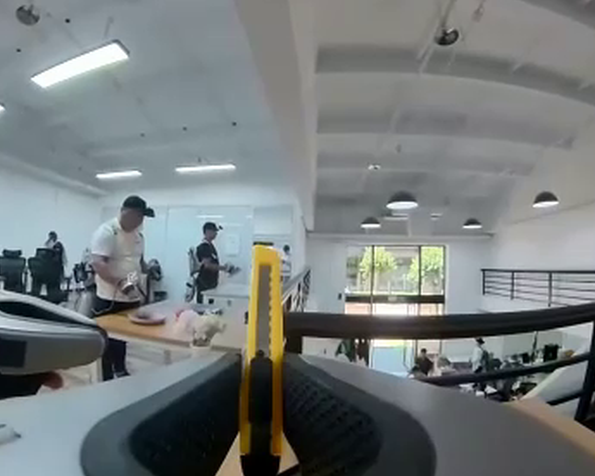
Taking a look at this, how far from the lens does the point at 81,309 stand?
1558 millimetres

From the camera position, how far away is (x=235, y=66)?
2909 millimetres

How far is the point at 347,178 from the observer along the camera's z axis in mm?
6384

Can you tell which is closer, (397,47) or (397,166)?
(397,47)

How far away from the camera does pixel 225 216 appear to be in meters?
5.37

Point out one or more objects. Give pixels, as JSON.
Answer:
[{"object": "knife", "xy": [263, 345]}]

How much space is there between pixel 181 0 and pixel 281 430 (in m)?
3.15

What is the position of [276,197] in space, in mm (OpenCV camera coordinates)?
(-435, -865, 5501)

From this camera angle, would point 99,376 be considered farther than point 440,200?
No

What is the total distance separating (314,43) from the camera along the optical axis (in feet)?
8.76

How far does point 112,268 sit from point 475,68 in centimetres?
468.8

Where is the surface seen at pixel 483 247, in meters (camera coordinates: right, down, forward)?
(5.045, 0.303, 6.441)

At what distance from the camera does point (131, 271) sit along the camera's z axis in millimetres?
1736

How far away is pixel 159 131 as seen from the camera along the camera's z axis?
4432 millimetres

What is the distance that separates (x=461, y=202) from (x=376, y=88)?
454.5 cm

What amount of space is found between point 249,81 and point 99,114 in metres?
2.87

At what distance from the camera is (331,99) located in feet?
12.40

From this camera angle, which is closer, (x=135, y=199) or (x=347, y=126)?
(x=135, y=199)
